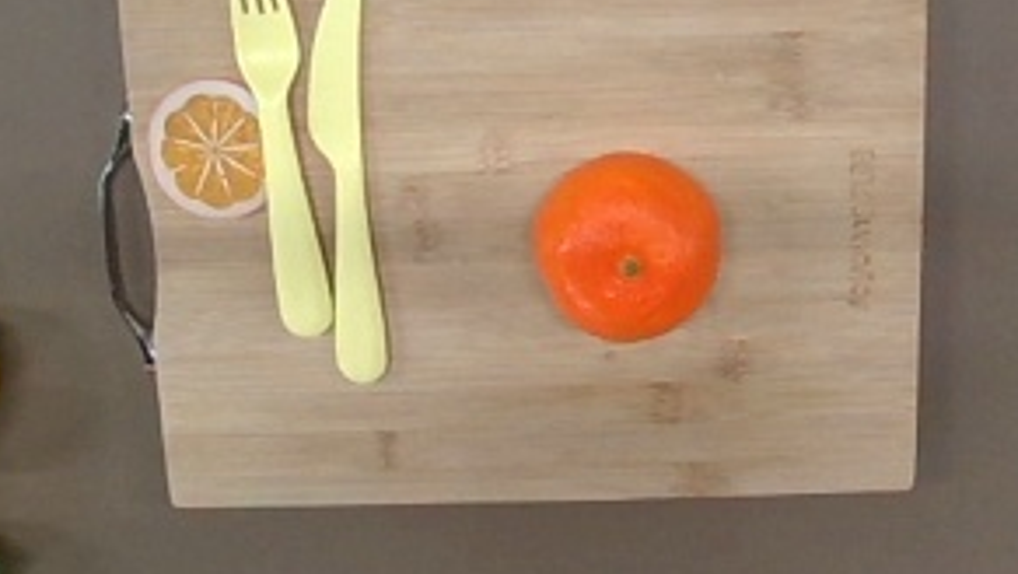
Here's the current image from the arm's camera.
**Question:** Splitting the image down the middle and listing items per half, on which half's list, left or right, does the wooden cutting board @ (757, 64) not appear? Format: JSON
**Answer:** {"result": "left"}

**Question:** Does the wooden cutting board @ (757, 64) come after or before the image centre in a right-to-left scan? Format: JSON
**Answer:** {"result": "before"}

